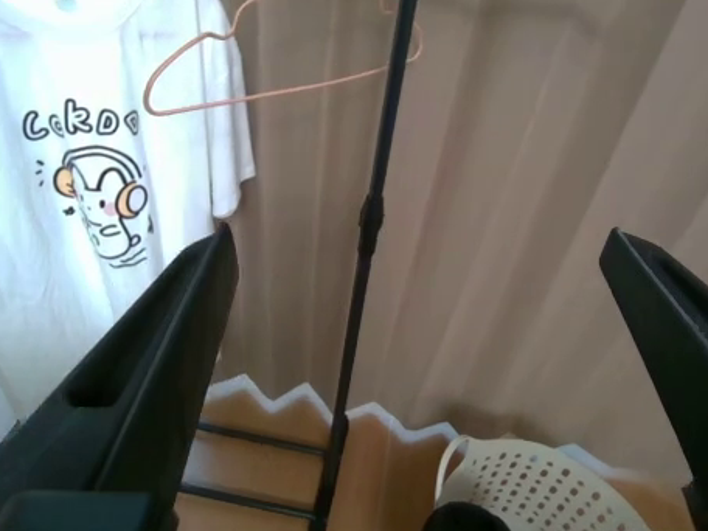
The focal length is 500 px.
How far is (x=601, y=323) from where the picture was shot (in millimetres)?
1005

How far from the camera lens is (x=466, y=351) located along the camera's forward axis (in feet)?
3.738

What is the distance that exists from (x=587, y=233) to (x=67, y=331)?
0.902 m

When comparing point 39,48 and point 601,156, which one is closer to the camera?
point 39,48

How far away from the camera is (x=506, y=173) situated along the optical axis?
841mm

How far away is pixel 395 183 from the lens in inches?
35.56

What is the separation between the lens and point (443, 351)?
3.704 ft

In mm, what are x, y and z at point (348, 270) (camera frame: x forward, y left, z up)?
(1045, 9, -11)

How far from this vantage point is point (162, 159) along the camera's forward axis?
771 millimetres

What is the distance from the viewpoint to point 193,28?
2.259 feet

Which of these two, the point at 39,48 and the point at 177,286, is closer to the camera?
the point at 177,286

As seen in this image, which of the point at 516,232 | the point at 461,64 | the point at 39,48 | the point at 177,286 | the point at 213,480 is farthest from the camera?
the point at 213,480

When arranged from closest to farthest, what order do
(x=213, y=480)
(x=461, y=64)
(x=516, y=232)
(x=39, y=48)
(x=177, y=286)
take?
(x=177, y=286), (x=39, y=48), (x=461, y=64), (x=516, y=232), (x=213, y=480)

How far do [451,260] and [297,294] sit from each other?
1.202ft

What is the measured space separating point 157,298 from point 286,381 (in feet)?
4.128

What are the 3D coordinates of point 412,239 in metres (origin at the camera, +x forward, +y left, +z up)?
(0.999, -0.117, 0.051)

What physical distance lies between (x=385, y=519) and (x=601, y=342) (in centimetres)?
64.3

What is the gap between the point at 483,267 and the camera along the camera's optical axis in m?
0.967

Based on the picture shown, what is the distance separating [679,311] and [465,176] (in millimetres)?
782

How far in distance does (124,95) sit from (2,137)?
154 mm

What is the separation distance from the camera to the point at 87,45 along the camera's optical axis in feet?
2.085

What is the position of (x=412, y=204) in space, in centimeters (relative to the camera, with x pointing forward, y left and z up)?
(93.5, -11.0, 11.4)

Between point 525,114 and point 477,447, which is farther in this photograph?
point 477,447
